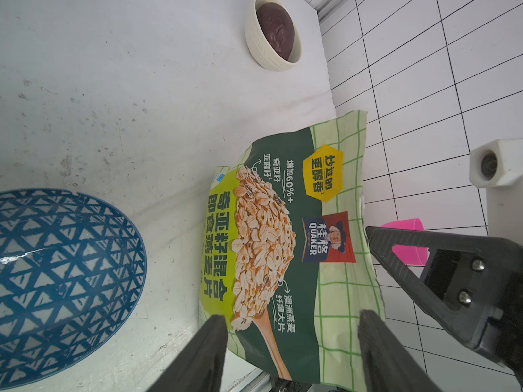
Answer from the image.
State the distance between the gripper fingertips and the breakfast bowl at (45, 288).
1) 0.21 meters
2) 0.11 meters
1) 0.21 meters
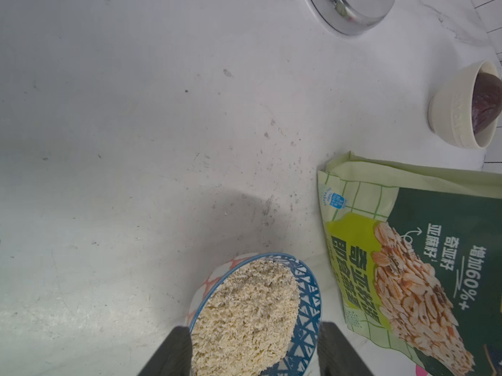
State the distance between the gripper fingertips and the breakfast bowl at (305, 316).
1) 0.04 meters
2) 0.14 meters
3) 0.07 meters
2) 0.14 meters
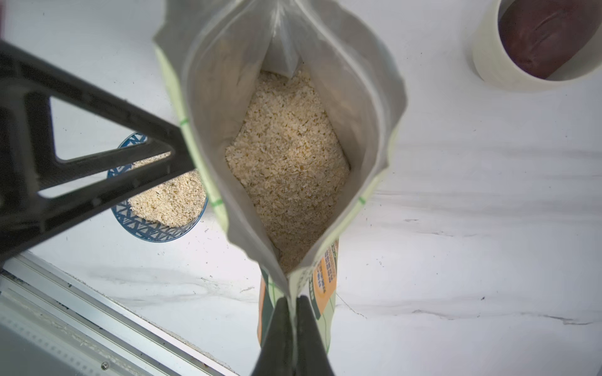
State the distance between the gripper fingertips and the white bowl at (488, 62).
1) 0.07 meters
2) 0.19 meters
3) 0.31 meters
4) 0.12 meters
3) 0.31 meters
